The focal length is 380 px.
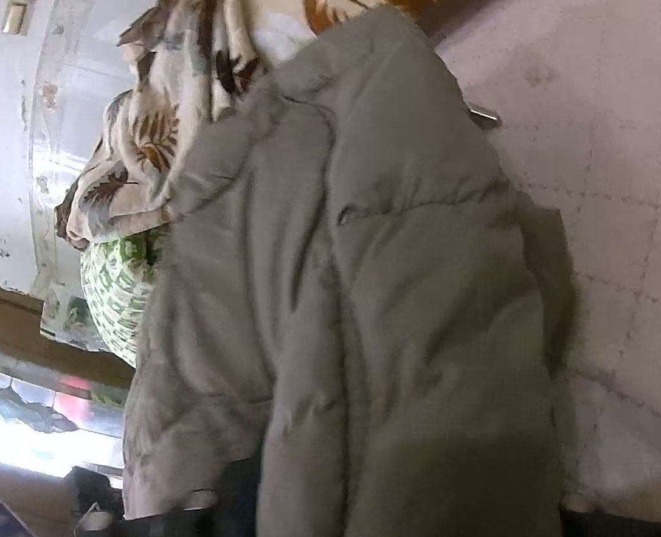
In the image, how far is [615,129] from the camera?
0.396ft

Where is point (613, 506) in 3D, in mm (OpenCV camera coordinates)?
(87, 72, 74)

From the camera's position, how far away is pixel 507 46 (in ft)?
0.67

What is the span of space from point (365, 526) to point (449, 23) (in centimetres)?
37.0

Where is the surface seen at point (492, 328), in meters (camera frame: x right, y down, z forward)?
(0.041, 0.015, 0.088)

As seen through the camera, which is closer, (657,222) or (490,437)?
(490,437)

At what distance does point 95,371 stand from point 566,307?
4.660 ft

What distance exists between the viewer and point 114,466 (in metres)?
1.01

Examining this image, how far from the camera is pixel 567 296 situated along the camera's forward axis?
11.9cm

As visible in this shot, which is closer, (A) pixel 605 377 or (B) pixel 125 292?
(A) pixel 605 377

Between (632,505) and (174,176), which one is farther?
(174,176)

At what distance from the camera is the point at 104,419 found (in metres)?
1.08

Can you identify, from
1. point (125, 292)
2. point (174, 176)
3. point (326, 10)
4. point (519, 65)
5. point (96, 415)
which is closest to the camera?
point (519, 65)

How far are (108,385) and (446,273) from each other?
4.592 ft

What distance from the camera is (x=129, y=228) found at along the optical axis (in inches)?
20.36

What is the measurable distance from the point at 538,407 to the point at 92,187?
26.29 inches

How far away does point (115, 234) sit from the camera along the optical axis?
0.53m

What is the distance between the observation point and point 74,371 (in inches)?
42.68

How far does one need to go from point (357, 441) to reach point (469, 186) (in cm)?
7.6

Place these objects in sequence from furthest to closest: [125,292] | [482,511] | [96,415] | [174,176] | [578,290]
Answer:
[96,415] → [125,292] → [174,176] → [578,290] → [482,511]

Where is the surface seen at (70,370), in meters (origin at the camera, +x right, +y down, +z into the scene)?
(-0.951, 0.310, 1.077)

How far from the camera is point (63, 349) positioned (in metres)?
1.09
